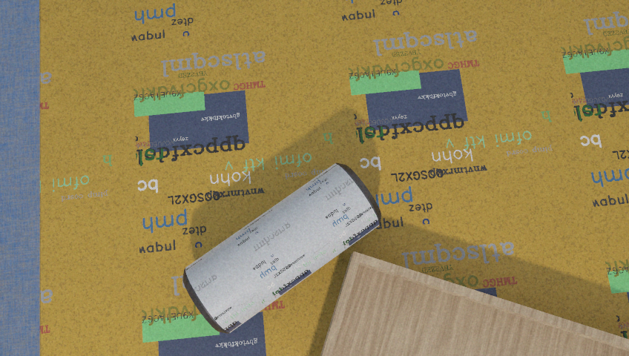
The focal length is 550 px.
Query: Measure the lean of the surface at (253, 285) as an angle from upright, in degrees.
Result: about 63°
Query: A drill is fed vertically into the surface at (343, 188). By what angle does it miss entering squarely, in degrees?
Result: about 12°
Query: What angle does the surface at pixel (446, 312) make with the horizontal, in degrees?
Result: about 0°
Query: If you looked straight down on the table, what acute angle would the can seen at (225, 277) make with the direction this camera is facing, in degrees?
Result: about 57°
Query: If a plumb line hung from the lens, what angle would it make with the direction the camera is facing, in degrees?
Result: about 12°
